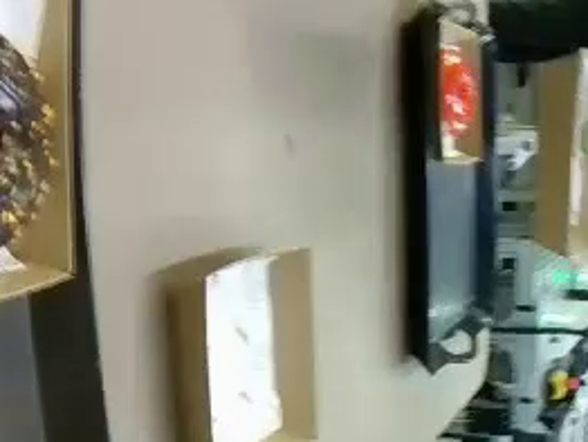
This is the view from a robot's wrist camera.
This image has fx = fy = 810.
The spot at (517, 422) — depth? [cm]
That's 264.8 centimeters.
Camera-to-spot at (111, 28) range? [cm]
Depth: 42.1 centimeters.
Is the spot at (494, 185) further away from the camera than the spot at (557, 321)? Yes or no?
No.
